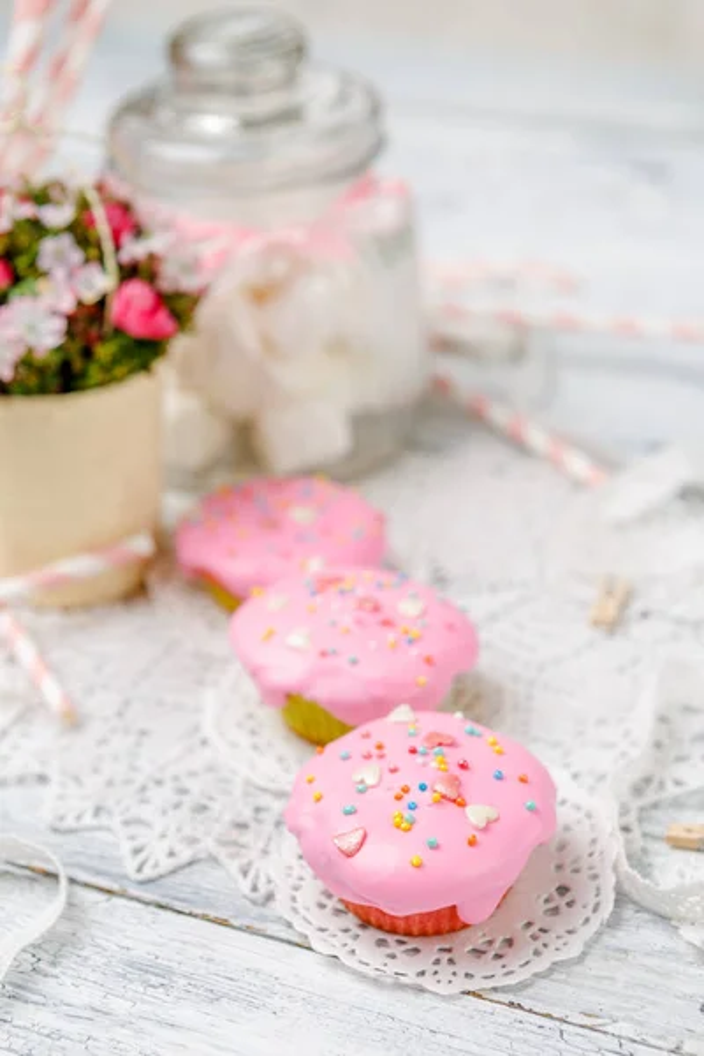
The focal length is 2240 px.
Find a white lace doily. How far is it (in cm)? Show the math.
Position in the image: (493, 944)
Edges: (310, 944), (613, 884)
Apparent size = sqrt((613 - 310)^2 + (944 - 884)^2) = 309 px
Actual size: about 8.8 cm
Depth = focal length * actual size / apparent size = 2240 * 8.8 / 309 = 63.8 cm
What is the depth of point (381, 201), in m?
0.882
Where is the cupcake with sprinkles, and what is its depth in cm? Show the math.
Position in the image: (423, 821)
Edges: (289, 828), (553, 810)
Apparent size = sqrt((553 - 289)^2 + (828 - 810)^2) = 265 px
Actual size: about 7.4 cm
Depth = focal length * actual size / apparent size = 2240 * 7.4 / 265 = 62.6 cm
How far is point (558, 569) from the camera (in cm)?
81.6
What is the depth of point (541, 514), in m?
0.859
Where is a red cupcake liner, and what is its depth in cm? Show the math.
Position in the image: (410, 921)
Edges: (344, 905), (469, 926)
Apparent size = sqrt((469 - 344)^2 + (926 - 905)^2) = 127 px
Actual size: about 3.6 cm
Depth = focal length * actual size / apparent size = 2240 * 3.6 / 127 = 63.5 cm
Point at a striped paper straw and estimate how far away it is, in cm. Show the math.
Position in the image: (527, 433)
Edges: (433, 379), (604, 479)
Apparent size = sqrt((604 - 433)^2 + (479 - 379)^2) = 198 px
Actual size: about 8.0 cm
Depth = focal length * actual size / apparent size = 2240 * 8.0 / 198 = 90.5 cm
